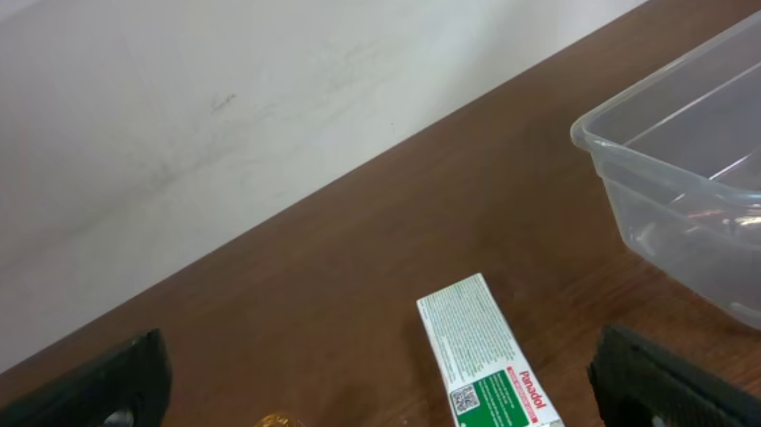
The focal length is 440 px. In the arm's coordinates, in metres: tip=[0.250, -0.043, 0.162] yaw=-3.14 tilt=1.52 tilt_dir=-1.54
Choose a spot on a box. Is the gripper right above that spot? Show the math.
Box: pixel (499, 400)
Going straight down, the gripper lands: below the picture
Error right in the picture ~ -0.002 m
Error up in the picture ~ 0.081 m
Picture right, in the arm's axes = (cos(yaw), sin(yaw)) = (cos(-3.14), sin(-3.14)) = (-1.000, -0.002)
Picture up, in the arm's axes = (-sin(yaw), cos(yaw)) = (0.002, -1.000)
Move = error right * picture right + error up * picture up = -0.002 * (-1.000, -0.002) + 0.081 * (0.002, -1.000) = (0.002, -0.081) m
New position = tip + move = (0.250, -0.043) + (0.002, -0.081) = (0.252, -0.124) m
Distance to move = sqrt(0.002**2 + (-0.081)**2) = 0.081 m
Lined up (within 0.02 m)? 0.081 >= 0.02, so no
